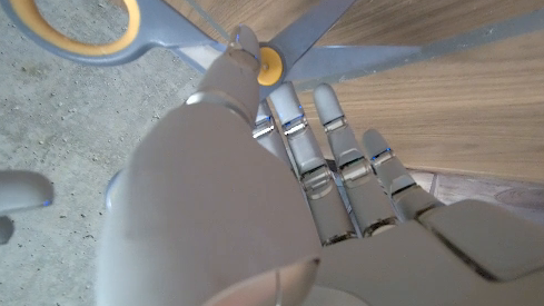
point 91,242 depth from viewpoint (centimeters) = 54
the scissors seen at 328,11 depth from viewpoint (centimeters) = 13
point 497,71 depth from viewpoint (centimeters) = 23
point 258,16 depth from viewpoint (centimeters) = 35
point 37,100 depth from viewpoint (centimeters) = 50
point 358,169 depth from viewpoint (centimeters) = 12
